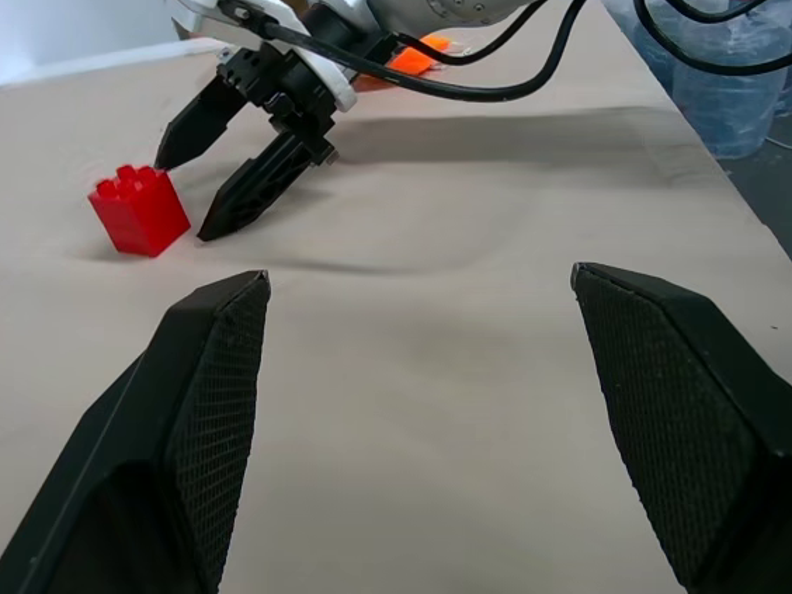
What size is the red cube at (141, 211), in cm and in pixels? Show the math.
Real size ≈ 4.9 cm
Edges: (118, 169), (163, 250)
Size in the image = √((163 − 118)² + (250 − 169)²) = 93 px
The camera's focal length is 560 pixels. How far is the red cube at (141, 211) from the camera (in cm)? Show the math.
Depth = focal length × real size ÷ size in the image = 560 × 4.9 ÷ 93 = 29.5 cm
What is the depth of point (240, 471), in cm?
8.2
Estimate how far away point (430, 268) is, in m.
0.244
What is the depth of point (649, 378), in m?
0.076
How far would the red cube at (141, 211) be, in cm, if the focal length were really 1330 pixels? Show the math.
Depth = focal length × real size ÷ size in the image = 1330 × 4.9 ÷ 93 = 70.1 cm
